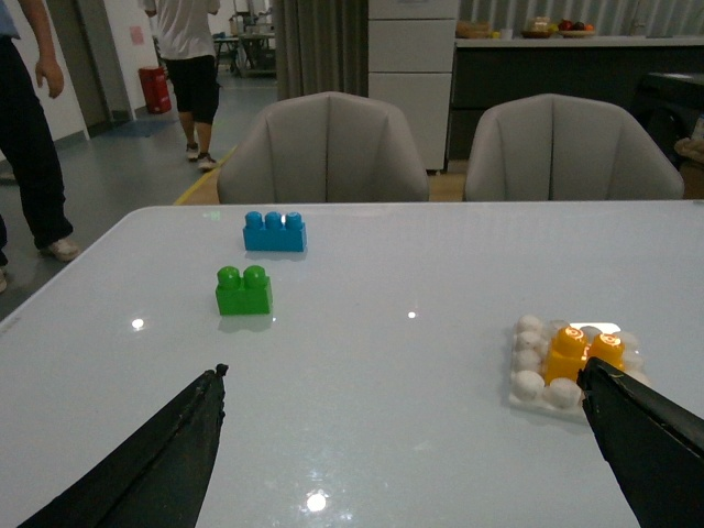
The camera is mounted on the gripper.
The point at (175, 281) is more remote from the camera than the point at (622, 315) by 9.4 cm.
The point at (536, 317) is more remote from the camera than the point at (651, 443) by 46.6 cm.
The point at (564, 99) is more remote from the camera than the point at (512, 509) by 69.2 cm.
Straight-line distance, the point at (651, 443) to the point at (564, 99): 113.4 cm.
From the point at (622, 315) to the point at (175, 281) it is 60.3 cm.
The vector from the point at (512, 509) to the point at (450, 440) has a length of 7.3 cm.
